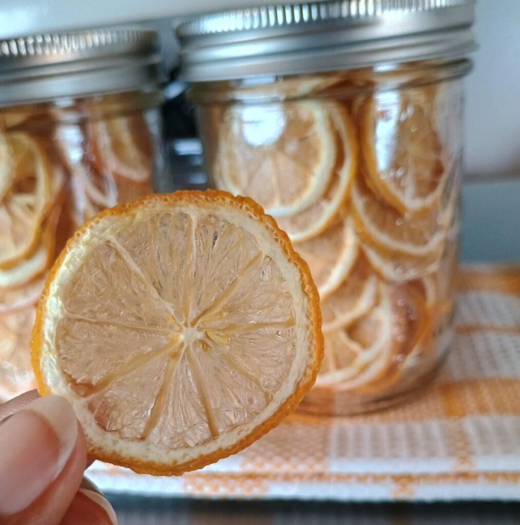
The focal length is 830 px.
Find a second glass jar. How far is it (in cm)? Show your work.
Pixel: (356, 209)
Edge pixels: (314, 75), (409, 393)
Span in pixels = √((409 - 314)² + (393 - 75)²) = 332 px
Actual span ≈ 9.0 cm
Distance = focal length × actual span / span in pixels = 830 × 9.0 / 332 = 22.5 cm
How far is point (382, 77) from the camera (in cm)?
21.5
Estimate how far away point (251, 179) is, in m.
0.227
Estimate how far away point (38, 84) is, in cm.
21.8
